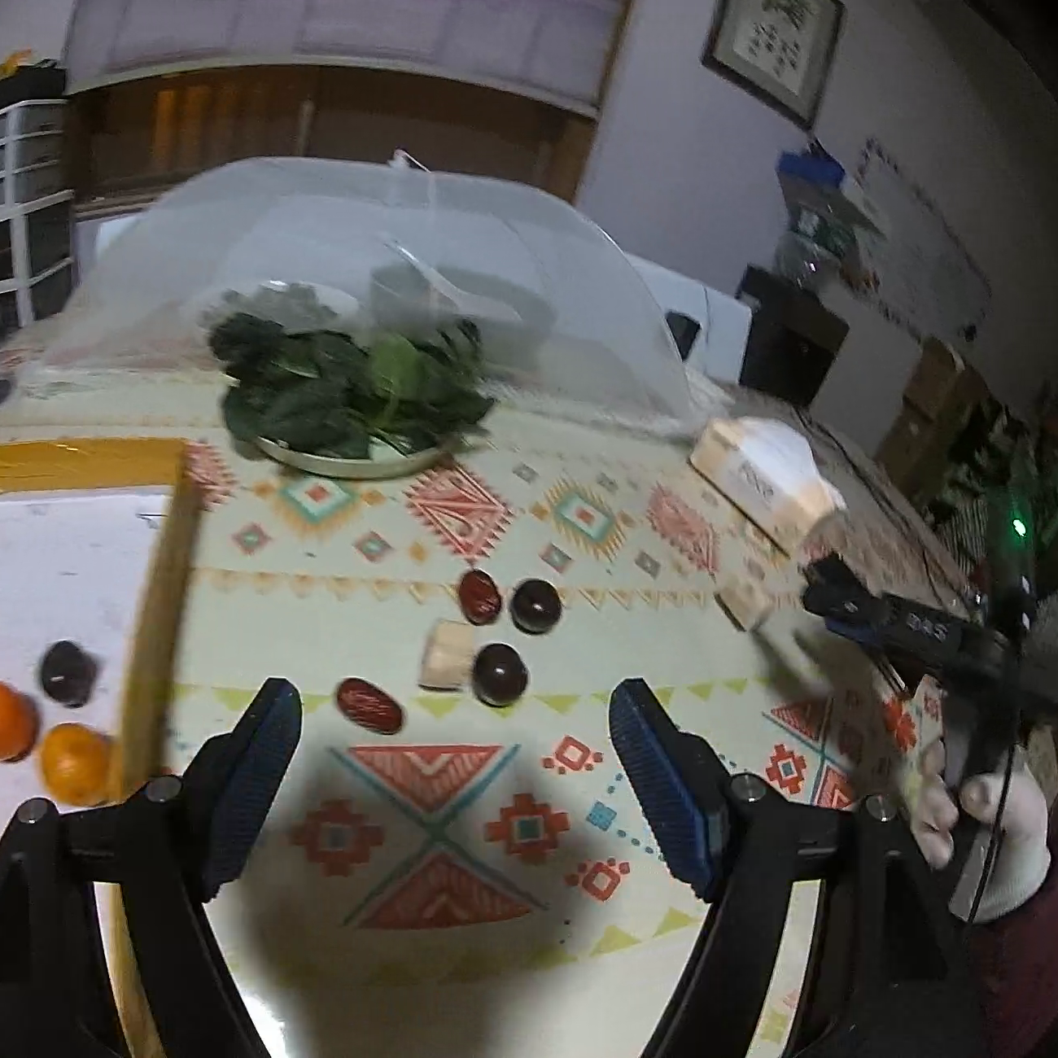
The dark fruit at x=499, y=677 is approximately 25 mm in width.
